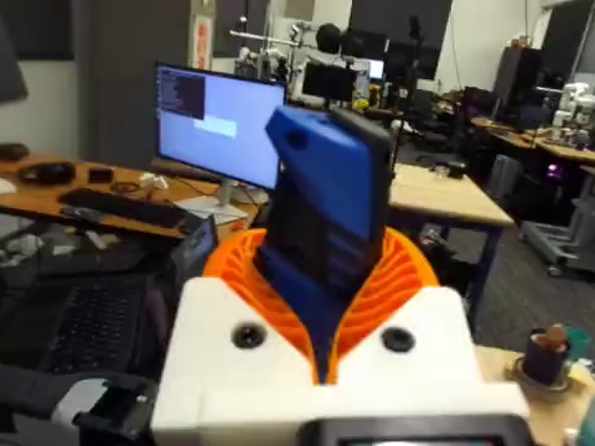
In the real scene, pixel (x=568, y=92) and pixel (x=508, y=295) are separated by 3.94 meters, point to point.
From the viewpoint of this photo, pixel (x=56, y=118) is 3.19 meters away.
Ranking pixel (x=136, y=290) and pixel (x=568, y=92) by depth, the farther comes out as pixel (x=568, y=92).
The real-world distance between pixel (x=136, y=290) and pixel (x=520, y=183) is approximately 6.09 meters.
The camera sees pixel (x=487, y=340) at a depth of 3.19 meters.
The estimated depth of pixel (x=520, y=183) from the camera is 6.05 meters.
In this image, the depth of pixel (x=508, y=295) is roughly 3.93 meters.
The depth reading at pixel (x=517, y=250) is 5.06 meters.
